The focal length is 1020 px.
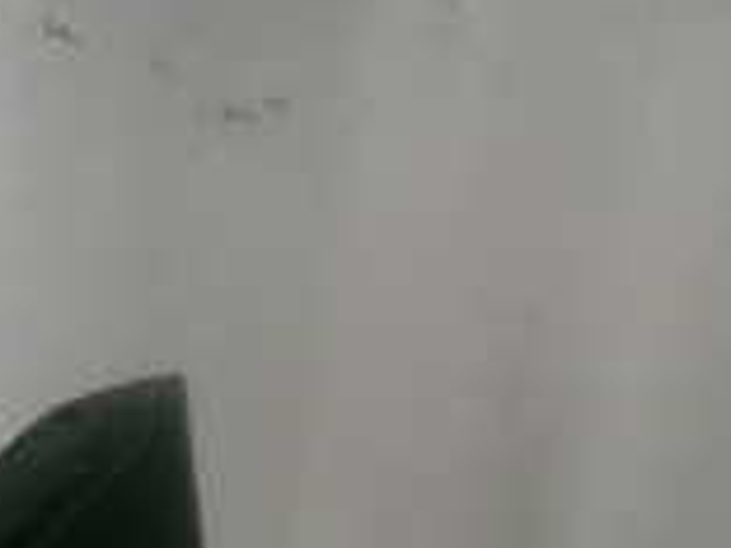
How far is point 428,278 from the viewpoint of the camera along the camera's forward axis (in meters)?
0.24

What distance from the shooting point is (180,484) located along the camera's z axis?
9.2 cm

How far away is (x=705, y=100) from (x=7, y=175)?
16.4 centimetres

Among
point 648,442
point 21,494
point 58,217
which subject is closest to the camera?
point 21,494

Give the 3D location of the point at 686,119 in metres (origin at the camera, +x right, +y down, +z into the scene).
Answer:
(0.075, -0.036, 0.232)

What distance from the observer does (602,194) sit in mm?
234

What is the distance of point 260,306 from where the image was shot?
0.24 metres

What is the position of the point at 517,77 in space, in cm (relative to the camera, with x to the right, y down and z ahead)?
(3.6, -4.5, 23.7)

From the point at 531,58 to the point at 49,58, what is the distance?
11.2 cm

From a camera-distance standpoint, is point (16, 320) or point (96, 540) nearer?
point (96, 540)

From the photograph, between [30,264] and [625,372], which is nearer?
[625,372]

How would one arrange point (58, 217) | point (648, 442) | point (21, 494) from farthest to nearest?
point (58, 217) → point (648, 442) → point (21, 494)

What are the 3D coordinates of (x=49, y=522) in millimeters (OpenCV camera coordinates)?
(-21, 17, 72)

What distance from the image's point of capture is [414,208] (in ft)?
0.79

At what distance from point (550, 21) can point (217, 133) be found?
81 mm

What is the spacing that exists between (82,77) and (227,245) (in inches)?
2.02

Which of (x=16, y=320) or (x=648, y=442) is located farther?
(x=16, y=320)

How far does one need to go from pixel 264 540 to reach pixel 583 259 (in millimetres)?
101

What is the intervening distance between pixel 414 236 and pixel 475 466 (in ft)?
0.18

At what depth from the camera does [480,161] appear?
23.8cm

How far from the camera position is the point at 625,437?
0.760 ft

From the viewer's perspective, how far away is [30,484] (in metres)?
0.08

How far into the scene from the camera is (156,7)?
0.25 m
